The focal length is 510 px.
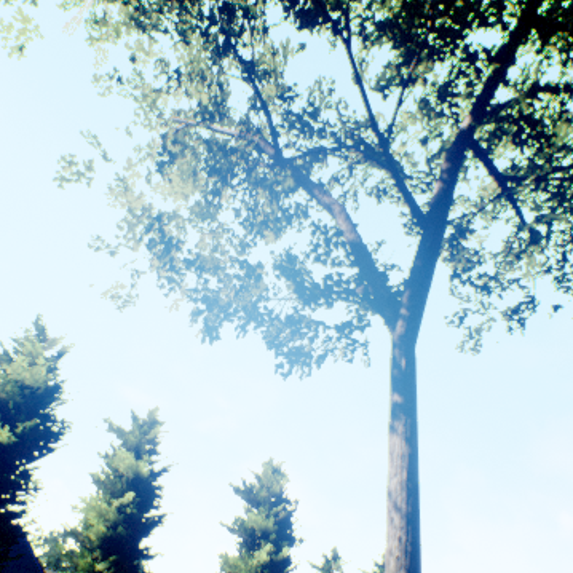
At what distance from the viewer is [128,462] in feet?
65.0

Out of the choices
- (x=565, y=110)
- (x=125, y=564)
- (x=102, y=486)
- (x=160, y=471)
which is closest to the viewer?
(x=565, y=110)

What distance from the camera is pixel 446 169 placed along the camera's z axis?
1185 centimetres

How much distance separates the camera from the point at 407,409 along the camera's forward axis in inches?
356

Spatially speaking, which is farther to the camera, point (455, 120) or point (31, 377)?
point (31, 377)

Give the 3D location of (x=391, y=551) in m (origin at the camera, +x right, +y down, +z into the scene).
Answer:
(1.62, 4.15, 7.59)

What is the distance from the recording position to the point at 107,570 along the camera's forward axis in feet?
58.3

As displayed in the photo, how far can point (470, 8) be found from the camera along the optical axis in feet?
38.4

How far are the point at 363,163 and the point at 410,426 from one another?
8.84 m

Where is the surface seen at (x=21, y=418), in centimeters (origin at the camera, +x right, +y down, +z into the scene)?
(-831, 420, 1492)

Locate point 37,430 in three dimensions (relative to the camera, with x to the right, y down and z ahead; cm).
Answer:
(-848, 494, 1619)

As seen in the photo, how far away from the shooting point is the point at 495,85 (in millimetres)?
12296

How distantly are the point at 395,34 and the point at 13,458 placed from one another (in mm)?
15777

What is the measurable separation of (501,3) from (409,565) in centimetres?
1122

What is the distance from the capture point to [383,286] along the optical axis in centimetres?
1102

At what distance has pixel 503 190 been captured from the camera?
13704 mm

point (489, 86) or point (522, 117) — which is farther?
point (522, 117)

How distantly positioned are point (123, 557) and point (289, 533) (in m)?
11.2

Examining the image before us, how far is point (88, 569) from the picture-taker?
16778mm

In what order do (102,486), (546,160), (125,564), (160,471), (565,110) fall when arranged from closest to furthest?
(565,110), (546,160), (125,564), (102,486), (160,471)

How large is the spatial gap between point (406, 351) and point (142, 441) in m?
15.8

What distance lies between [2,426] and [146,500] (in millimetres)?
7321

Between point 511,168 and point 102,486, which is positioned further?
point 102,486
